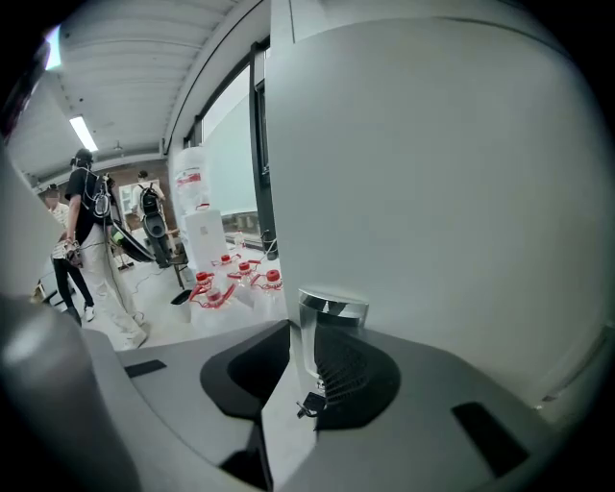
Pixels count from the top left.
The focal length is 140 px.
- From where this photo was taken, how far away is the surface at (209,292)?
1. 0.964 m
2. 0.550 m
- 2
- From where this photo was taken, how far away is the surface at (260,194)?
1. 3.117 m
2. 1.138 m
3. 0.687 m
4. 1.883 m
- 2
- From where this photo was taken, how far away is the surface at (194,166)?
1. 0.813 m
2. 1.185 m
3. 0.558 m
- 1
